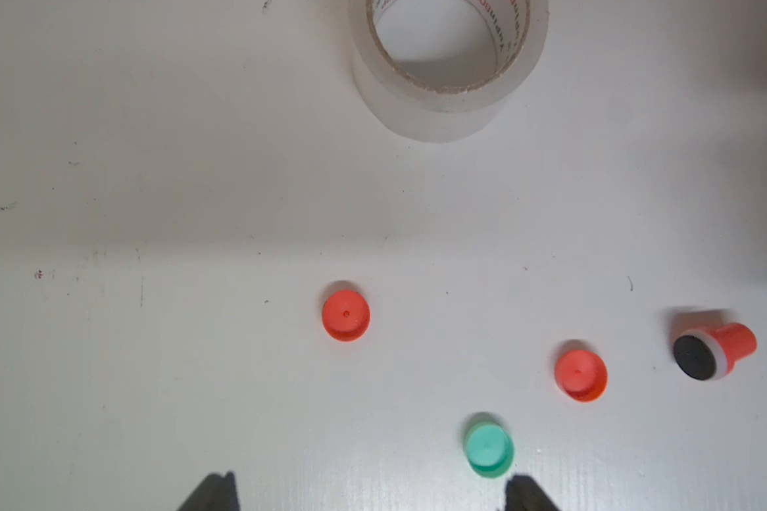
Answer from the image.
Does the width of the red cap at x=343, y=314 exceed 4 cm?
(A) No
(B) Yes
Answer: (A) No
